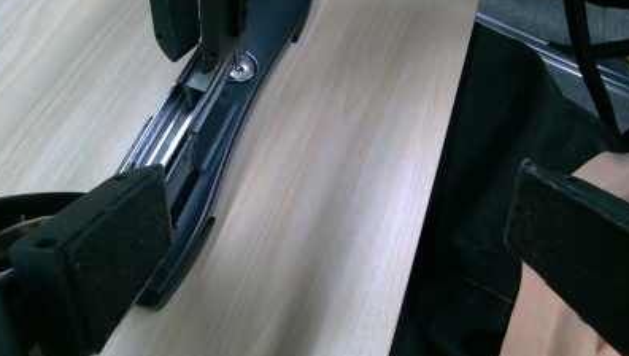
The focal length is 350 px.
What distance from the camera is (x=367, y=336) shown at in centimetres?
17.6

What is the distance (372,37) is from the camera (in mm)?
243

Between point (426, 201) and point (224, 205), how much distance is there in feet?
0.38

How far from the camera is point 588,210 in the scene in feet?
0.23

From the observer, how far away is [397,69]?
23.7 cm

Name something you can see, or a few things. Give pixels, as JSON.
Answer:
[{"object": "silver rivet", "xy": [242, 67]}]

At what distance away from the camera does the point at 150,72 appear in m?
0.21

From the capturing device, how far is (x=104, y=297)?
0.209 ft

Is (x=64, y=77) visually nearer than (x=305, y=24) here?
Yes

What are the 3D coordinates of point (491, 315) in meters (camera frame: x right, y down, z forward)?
(0.102, 0.079, 0.197)

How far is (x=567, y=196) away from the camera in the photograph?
2.94 inches

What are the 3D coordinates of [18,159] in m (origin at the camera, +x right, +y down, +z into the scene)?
(-0.157, -0.010, 0.181)

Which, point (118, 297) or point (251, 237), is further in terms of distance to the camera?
point (251, 237)

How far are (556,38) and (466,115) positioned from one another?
3.948 feet

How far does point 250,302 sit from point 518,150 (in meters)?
0.23

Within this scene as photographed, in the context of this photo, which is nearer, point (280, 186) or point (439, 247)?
point (280, 186)

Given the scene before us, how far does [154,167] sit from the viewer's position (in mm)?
85

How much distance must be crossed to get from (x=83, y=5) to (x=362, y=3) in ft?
0.62
